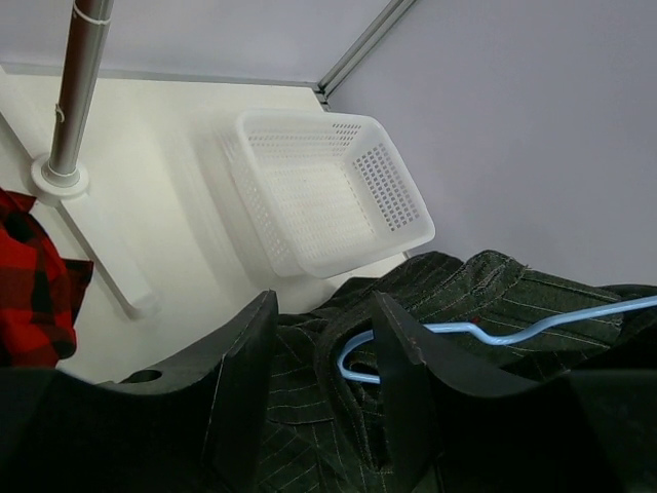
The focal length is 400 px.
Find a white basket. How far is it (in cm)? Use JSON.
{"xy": [334, 202], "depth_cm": 75.8}
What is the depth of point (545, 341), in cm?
17.4
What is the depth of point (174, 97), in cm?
62.9
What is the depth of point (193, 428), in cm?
6.2
